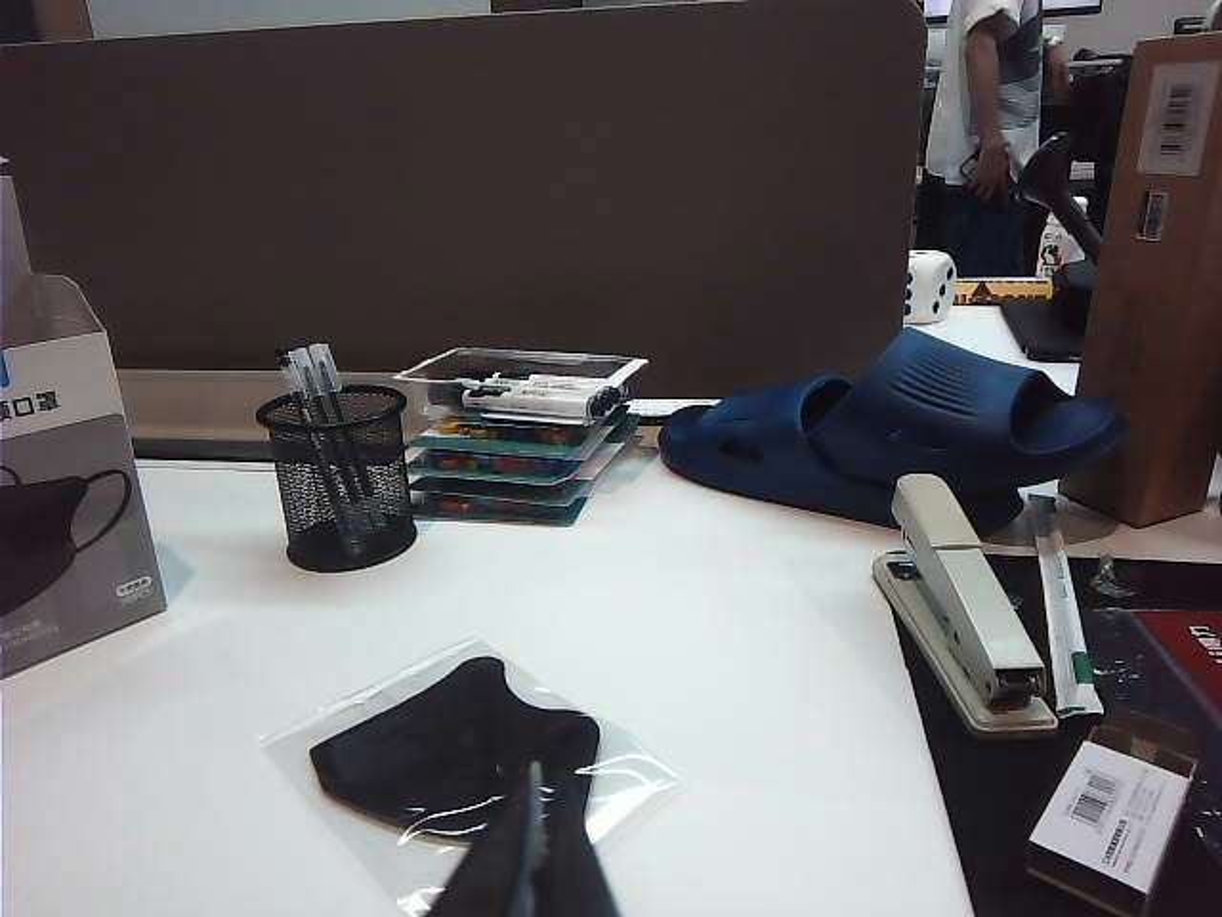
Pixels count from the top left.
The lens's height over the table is two hundred fifty-nine millimetres.
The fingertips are one hundred ninety millimetres off the table.
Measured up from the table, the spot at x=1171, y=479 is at twenty-eight millimetres.
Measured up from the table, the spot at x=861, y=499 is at eighteen millimetres.
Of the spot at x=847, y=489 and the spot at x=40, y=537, the spot at x=847, y=489 is lower.
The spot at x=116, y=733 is zero millimetres above the table.
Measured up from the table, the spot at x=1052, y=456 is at sixty-four millimetres.
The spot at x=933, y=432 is seventy millimetres above the table.
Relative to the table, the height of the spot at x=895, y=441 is sixty-one millimetres.
